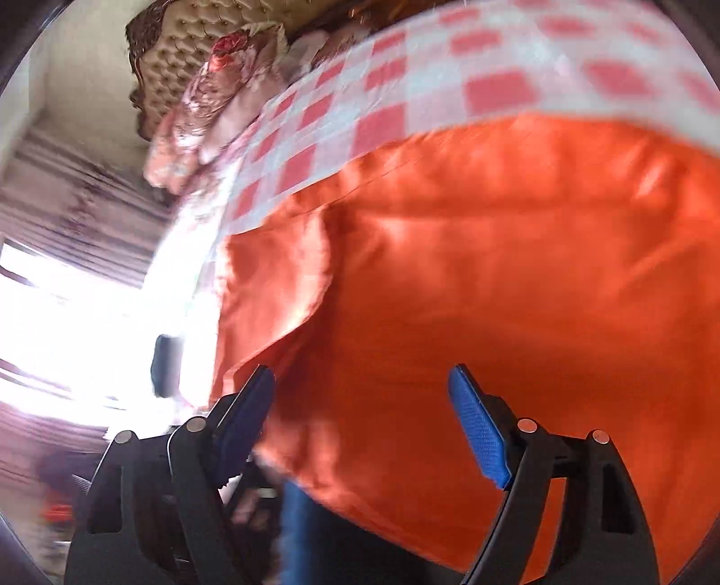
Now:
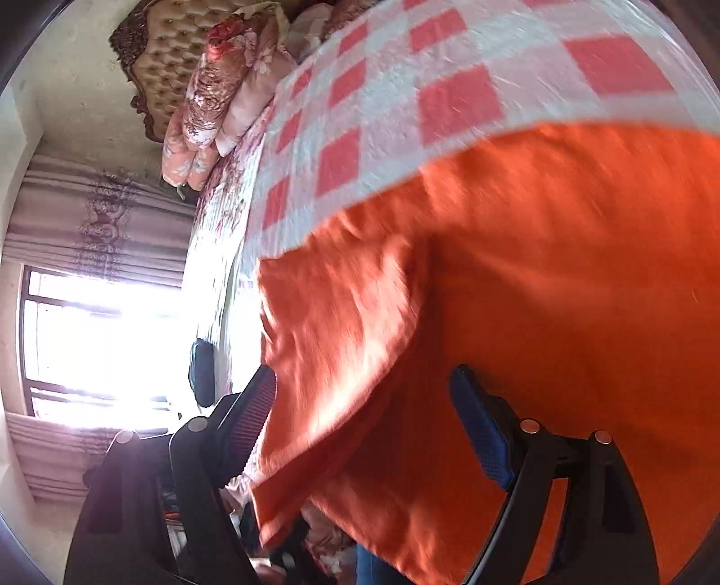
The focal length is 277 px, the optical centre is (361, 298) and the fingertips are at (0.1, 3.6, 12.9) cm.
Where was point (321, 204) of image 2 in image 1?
[279, 197]
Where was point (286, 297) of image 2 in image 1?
[243, 259]
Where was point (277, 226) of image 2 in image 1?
[245, 215]
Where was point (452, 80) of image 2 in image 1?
[381, 114]
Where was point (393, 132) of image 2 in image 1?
[335, 149]
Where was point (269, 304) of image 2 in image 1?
[230, 265]
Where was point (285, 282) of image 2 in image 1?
[244, 246]
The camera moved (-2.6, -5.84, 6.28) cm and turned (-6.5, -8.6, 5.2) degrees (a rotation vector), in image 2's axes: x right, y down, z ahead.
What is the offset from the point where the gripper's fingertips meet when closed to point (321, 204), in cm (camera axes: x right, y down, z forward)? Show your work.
In image 1: (279, 197)
Lens distortion: too large to triangulate
Estimated depth ≈ 21.4 cm
Right of the camera ≈ -3.3 cm
Down from the camera ≈ -7.6 cm
From the fingertips = (right, down, depth) − fingertips = (-3.3, -7.6, 21.4) − (0.1, 3.6, 12.9) = (-3.4, -11.2, 8.5) cm
Between the fingers? no
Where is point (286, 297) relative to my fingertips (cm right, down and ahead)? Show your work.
In image 1: (243, 259)
Lens distortion: small
Corrected for the turn = (243, 259) rotated by (6.5, 8.6, -5.2) degrees = (283, 238)
Disparity in y = 238 − 297 = -59 px
Pixels from centre = 238 − 298 = -60 px
Depth = (focal length × move down − pixels from centre × move ahead) / disparity = (277 × (-5.84) − (-60) × 6.28) / (-59) = (-1617.68 − (-376.8)) / (-59) = -1240.88 / (-59) = 21.0 cm
Right of the camera = (x − centre x) × depth / focal length = (286 − 361) × 21.0 / 277 = -5.7 cm
Down from the camera = (y − centre y) × depth / focal length = (297 − 298) × 21.0 / 277 = -0.1 cm
From the fingertips = (right, down, depth) − fingertips = (-5.7, -0.1, 21.0) − (0.1, 3.6, 12.9) = (-5.8, -3.7, 8.1) cm
Between the fingers? no
